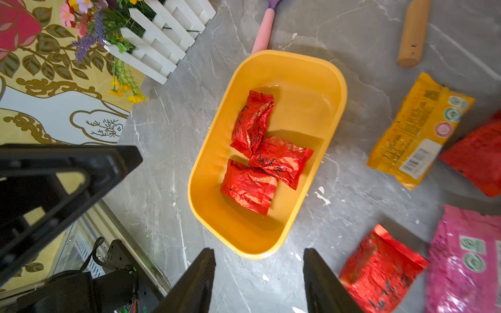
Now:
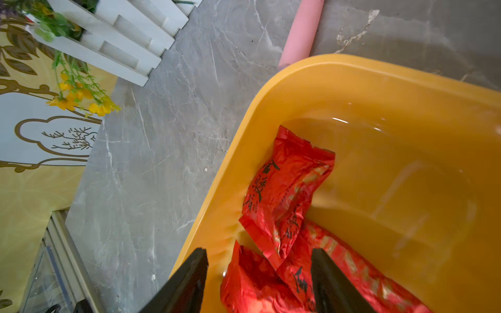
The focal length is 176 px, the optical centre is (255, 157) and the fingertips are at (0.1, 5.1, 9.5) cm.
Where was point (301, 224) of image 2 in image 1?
[262, 137]
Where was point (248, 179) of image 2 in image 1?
[234, 119]
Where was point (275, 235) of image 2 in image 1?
[248, 140]
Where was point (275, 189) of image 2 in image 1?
[247, 116]
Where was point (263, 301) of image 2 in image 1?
[243, 174]
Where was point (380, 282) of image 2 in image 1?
[292, 145]
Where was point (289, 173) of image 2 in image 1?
[253, 108]
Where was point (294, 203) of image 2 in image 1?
[257, 123]
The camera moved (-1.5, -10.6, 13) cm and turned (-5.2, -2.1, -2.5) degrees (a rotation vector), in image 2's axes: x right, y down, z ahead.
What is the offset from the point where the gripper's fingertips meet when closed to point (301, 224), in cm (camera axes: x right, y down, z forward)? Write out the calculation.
Same point in image 1: (262, 137)
Lens distortion: small
With the camera's turn undone = (262, 137) rotated by (5.2, 2.1, 2.5) degrees = (270, 121)
Shift in y = 121 - 224 = -103 px
Pixels from centre = 121 - 157 = -36 px
Depth = (focal length * move down - pixels from centre * move ahead) / shift = (176 * (-10.6) - (-36) * 13) / (-103) = (-1865.6 - (-468)) / (-103) = -1397.6 / (-103) = 13.6 cm
Right of the camera ~ 3.5 cm
Down from the camera ~ 4.8 cm
Offset = (right, down, depth) - fingertips = (3.5, 4.8, 13.6) - (0.1, 5.1, 9.5) = (3.4, -0.3, 4.1) cm
Between the fingers? no
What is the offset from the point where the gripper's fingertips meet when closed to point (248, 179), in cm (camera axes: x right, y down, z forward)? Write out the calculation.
Same point in image 1: (234, 119)
Lens distortion: small
With the camera's turn undone = (234, 119) rotated by (5.2, 2.1, 2.5) degrees = (242, 101)
Shift in y = 101 - 179 = -78 px
Pixels from centre = 101 - 157 = -56 px
Depth = (focal length * move down - pixels from centre * move ahead) / shift = (176 * (-10.6) - (-56) * 13) / (-78) = (-1865.6 - (-728)) / (-78) = -1137.6 / (-78) = 14.6 cm
Right of the camera = (x - centre x) * depth / focal length = (248 - 255) * 14.6 / 176 = -0.6 cm
Down from the camera = (y - centre y) * depth / focal length = (179 - 157) * 14.6 / 176 = 1.8 cm
Offset = (right, down, depth) - fingertips = (-0.6, 1.8, 14.6) - (0.1, 5.1, 9.5) = (-0.7, -3.3, 5.1) cm
Between the fingers? no
